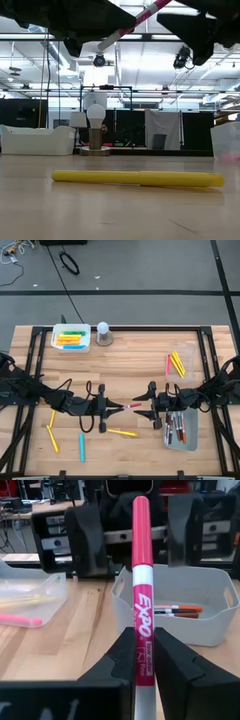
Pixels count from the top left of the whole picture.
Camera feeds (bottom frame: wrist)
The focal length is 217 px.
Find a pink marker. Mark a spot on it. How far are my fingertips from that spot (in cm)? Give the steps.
Where the fingertips would meet: pixel (146, 639), depth ~ 11.0 cm
Pink marker: pixel (141, 593), depth ~ 10.8 cm
Ahead = object depth - fingertip depth = 10.8 - 11.0 = -0.2 cm
Right of the fingertips ~ -0.3 cm
Down from the fingertips ~ -2.3 cm
Distance = sqrt(ahead**2 + right**2 + down**2) = sqrt((-0.2)**2 + (-0.3)**2 + (-2.3)**2) = 2.3 cm
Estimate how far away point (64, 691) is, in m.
0.035
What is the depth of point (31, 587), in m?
0.512
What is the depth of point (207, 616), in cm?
40.9
